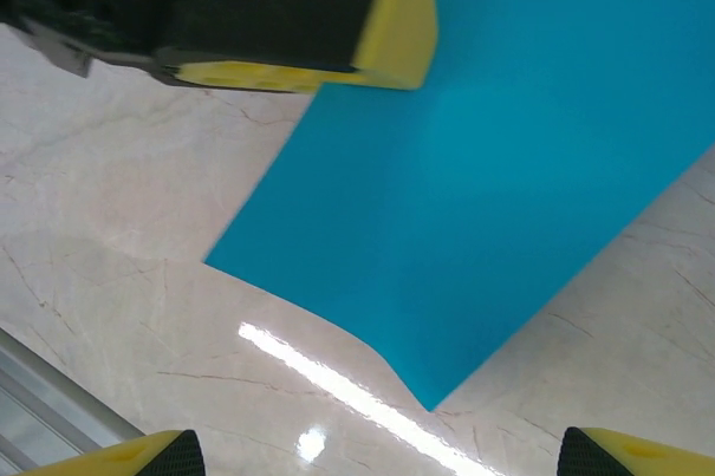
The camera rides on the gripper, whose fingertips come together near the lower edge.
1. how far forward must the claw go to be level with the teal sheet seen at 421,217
6.2 centimeters
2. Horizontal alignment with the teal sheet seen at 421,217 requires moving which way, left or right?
right
